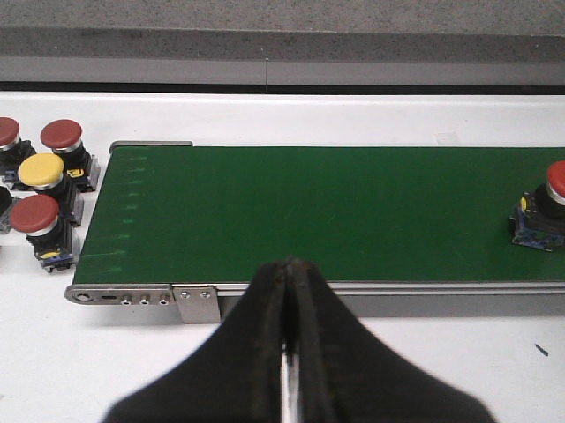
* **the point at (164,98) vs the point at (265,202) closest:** the point at (265,202)
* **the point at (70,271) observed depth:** 0.41 m
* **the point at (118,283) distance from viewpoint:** 0.33 m
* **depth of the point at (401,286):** 0.34 m
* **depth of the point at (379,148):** 0.43 m
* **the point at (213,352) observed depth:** 0.07 m
